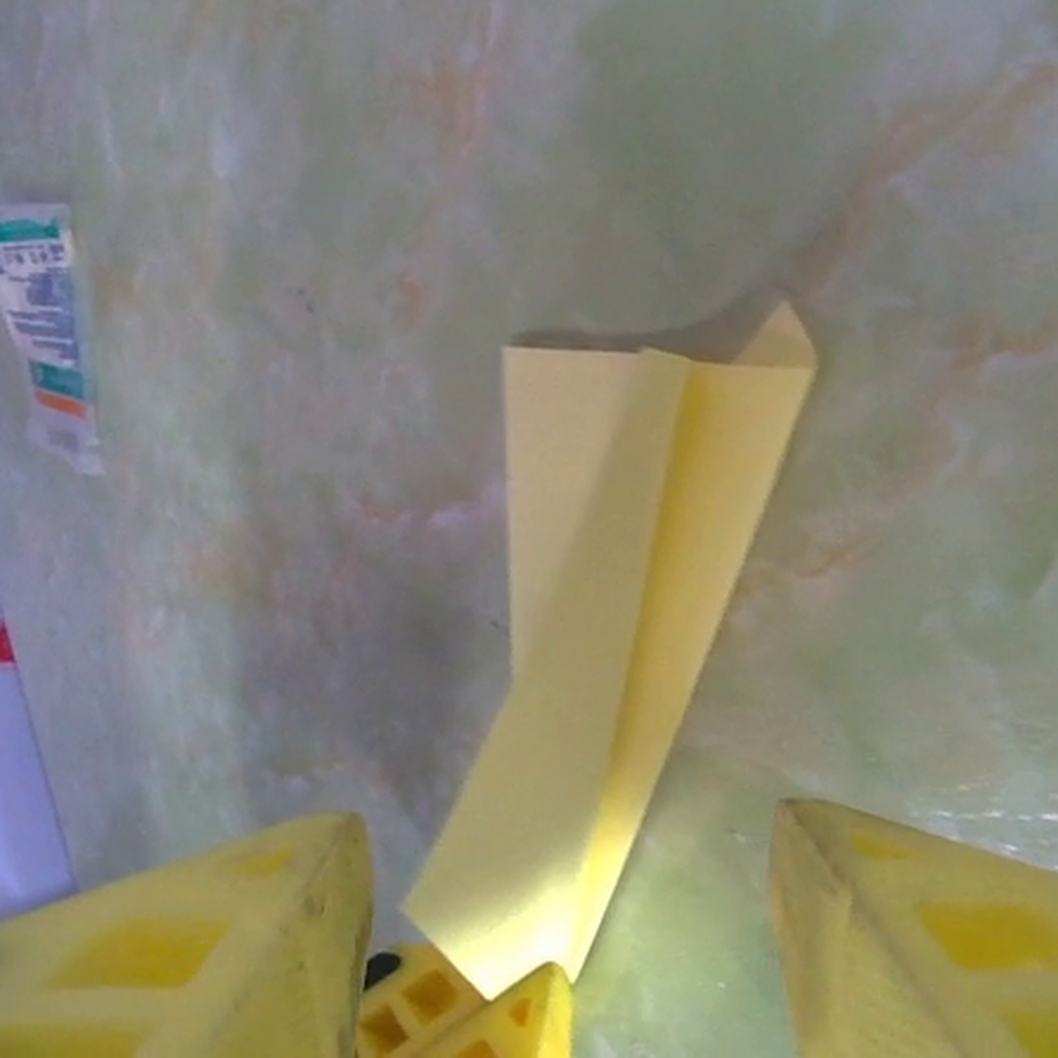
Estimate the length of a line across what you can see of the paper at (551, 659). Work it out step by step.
Physical size ≈ 13.8 cm
Endpoints: (444, 953), (664, 352)
Size in the image = √((664 - 444)² + (953 - 352)²) = 640 px
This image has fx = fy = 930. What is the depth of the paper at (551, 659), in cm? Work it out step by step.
Depth = focal length × physical size / size in the image = 930 × 13.8 / 640 = 20.1 cm
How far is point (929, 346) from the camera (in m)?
0.143
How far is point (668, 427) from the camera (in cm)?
18.1
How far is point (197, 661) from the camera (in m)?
0.387
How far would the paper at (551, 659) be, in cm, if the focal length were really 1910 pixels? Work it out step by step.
Depth = focal length × physical size / size in the image = 1910 × 13.8 / 640 = 41.2 cm
